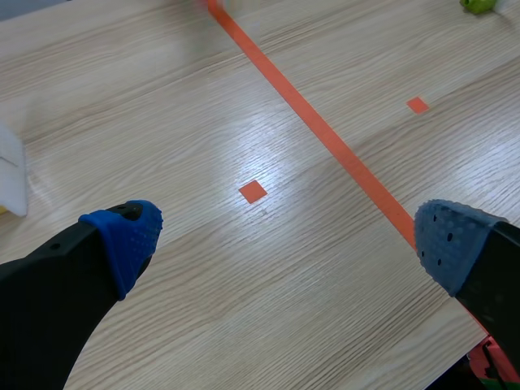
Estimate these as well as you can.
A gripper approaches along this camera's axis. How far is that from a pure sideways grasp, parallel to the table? 65°
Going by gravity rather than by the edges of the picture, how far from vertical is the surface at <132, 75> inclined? 90°
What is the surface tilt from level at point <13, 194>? 82°
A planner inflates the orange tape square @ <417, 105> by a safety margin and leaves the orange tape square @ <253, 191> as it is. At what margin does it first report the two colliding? 7.3 inches
